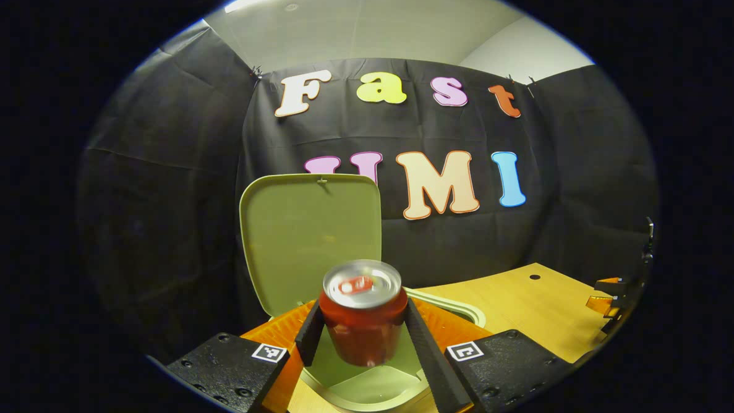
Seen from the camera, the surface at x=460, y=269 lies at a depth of 74.8 cm.
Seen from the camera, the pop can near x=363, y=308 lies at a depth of 9.8 cm.
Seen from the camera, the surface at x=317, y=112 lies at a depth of 76.1 cm.
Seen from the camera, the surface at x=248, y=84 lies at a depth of 69.7 cm.
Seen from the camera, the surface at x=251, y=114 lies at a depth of 73.7 cm.
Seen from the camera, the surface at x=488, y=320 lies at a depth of 41.5 cm.
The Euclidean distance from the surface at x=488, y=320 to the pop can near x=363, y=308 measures 59.0 cm.
